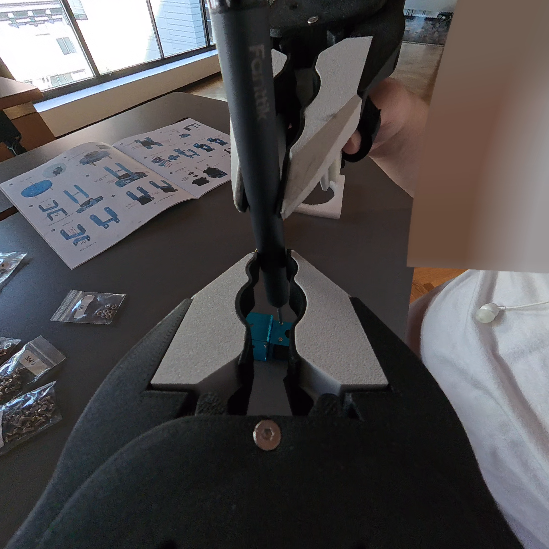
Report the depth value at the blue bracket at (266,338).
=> 0.195 m
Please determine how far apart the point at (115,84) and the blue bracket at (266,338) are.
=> 4.285 m
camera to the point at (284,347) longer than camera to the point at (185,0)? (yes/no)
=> no
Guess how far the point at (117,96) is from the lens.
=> 3.004 m
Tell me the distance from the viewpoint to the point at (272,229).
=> 0.115 m
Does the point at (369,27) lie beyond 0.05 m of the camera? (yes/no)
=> yes
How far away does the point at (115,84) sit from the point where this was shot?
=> 2.986 m
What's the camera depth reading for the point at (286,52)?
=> 0.137 m
